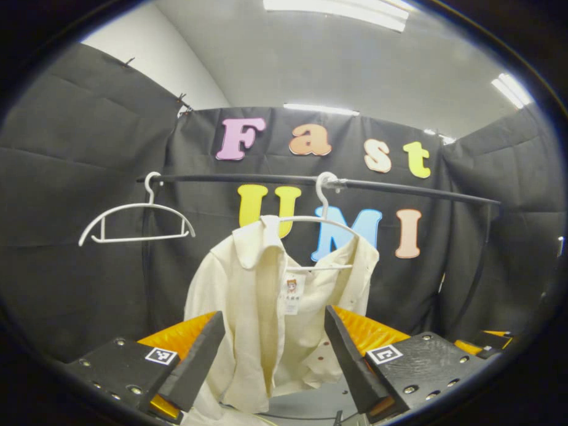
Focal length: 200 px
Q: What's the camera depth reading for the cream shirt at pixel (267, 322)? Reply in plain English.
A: Roughly 0.265 meters.
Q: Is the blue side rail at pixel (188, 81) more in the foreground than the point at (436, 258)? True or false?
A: I can't answer that: there isn't a blue side rail in the photo.
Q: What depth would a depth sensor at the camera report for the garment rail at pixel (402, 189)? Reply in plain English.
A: Approximately 0.356 meters.
